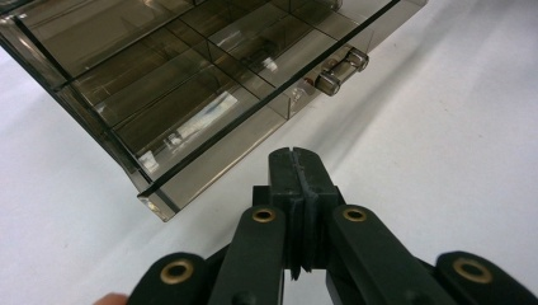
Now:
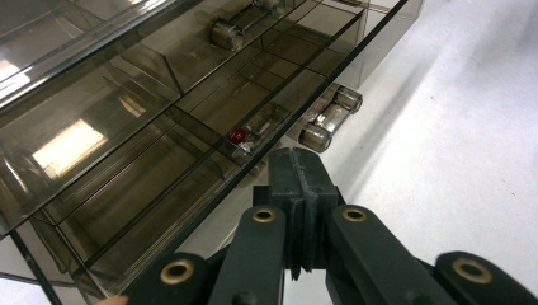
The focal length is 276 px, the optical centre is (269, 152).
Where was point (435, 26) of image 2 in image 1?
out of view
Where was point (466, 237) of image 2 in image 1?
[406, 137]
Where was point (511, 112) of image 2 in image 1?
[456, 56]
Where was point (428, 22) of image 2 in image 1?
out of view
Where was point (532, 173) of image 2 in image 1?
[463, 97]
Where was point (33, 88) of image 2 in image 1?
out of view
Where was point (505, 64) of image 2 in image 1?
[458, 22]
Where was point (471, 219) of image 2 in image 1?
[412, 126]
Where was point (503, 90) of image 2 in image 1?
[452, 41]
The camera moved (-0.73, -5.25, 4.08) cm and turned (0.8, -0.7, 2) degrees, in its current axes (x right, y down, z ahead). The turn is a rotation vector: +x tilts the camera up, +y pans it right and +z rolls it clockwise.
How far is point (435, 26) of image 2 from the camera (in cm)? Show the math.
Same point in image 1: out of view, so can't triangulate
Depth ≈ 23.0 cm
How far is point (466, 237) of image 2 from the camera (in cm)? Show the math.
Same point in image 1: (406, 137)
Lens distortion: small
Corrected for the turn = (406, 137) rotated by (-0.8, 0.7, -2) degrees = (410, 136)
Disparity in y = 136 − 237 = -101 px
Pixels from centre = 136 − 152 = -16 px
Depth = (focal length × move down − pixels from centre × move ahead) ÷ disparity = (276 × (-5.25) − (-16) × 4.08) ÷ (-101) = (-1449 − (-65.28)) ÷ (-101) = -1383.72 ÷ (-101) = 13.7 cm
